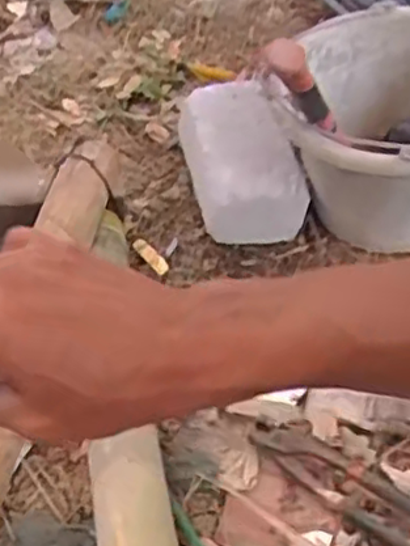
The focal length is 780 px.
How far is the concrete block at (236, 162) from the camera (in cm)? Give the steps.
Endpoints: (219, 83), (267, 244)
True size ≈ 19.1 cm
Size in the image = sqrt((267 - 219)^2 + (244 - 83)^2) = 168 px
Depth = focal length * true size / size in the image = 780 * 19.1 / 168 = 88.7 cm
